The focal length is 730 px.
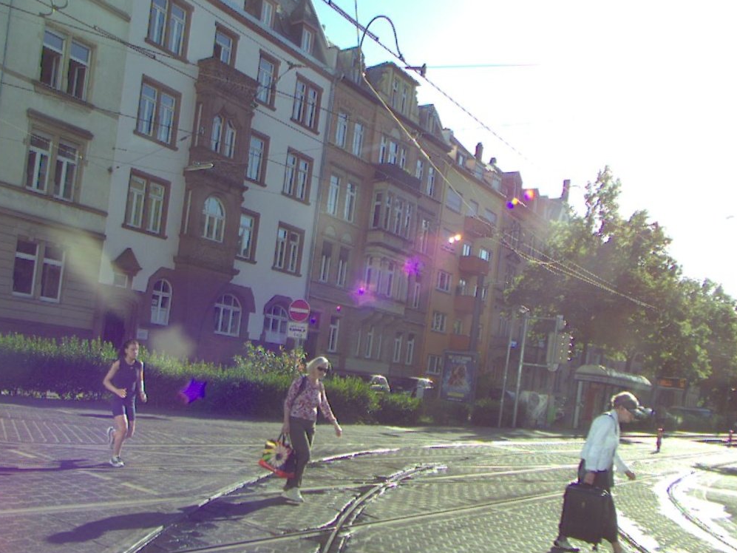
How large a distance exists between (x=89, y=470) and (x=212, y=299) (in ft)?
83.6

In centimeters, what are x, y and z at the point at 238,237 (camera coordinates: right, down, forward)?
(-643, -185, 3580)

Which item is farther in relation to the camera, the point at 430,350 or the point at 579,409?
the point at 430,350

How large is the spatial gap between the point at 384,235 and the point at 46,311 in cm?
2296

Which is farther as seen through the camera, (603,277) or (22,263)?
(603,277)

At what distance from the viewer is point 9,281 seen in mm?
25415

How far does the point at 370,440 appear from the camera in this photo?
18.2 meters

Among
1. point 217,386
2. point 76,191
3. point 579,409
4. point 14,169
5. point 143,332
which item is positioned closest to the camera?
point 217,386

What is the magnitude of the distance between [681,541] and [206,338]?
86.8ft

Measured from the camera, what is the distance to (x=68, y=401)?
16.3 metres

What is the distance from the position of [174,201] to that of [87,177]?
467cm

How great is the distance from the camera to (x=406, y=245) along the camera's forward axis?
156ft

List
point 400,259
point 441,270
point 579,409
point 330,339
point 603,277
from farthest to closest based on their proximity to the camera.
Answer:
point 441,270
point 603,277
point 400,259
point 330,339
point 579,409

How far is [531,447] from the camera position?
23.9m

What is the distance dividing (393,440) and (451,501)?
8.83 m

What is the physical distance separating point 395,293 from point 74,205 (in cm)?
2336

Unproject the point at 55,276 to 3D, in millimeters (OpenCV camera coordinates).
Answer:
(-13423, -83, 30001)

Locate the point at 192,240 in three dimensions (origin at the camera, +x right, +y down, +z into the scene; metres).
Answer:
(-7.84, -1.58, 32.04)

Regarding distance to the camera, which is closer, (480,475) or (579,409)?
(480,475)

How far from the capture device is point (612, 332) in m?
50.0

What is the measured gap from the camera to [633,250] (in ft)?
165

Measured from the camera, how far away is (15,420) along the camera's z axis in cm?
1222

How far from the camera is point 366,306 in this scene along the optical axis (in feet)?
146
